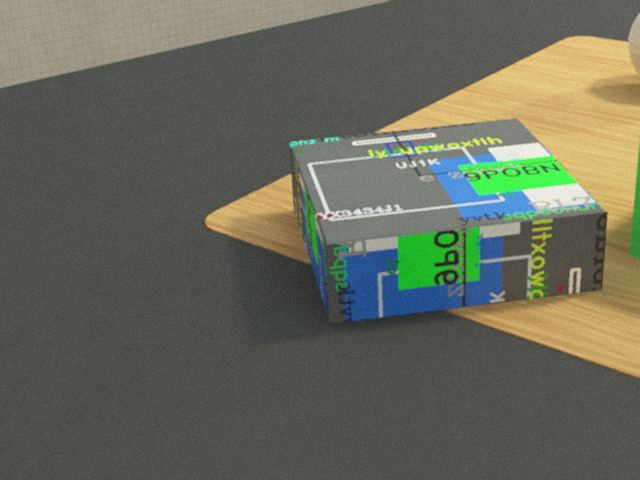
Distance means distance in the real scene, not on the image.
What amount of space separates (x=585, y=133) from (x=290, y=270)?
0.246 m

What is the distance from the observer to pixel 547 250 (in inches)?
18.68

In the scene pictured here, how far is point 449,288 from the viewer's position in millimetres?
475

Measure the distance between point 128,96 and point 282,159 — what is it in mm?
185

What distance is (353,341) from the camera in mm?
462

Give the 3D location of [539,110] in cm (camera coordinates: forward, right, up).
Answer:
(71.0, 14.7, 8.7)

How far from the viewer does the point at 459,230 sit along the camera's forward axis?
18.23 inches

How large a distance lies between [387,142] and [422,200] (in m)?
0.077

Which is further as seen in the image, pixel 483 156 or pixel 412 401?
pixel 483 156

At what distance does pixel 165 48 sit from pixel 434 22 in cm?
229.0

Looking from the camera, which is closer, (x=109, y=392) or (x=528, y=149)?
(x=109, y=392)

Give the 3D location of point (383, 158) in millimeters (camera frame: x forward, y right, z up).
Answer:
(539, 32, 42)

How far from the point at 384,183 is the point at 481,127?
0.089m

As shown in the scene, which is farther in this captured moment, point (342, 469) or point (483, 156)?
point (483, 156)

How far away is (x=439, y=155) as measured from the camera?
0.539m

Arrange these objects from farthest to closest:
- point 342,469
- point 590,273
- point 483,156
point 483,156, point 590,273, point 342,469

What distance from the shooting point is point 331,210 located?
48.6cm

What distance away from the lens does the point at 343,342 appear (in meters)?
0.462

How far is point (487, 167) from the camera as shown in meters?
0.521

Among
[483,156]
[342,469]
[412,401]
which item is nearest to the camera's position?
[342,469]

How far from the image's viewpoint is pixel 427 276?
1.544 ft

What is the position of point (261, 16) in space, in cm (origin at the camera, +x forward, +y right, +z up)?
(325.4, -18.0, 68.8)

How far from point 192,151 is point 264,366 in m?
0.262
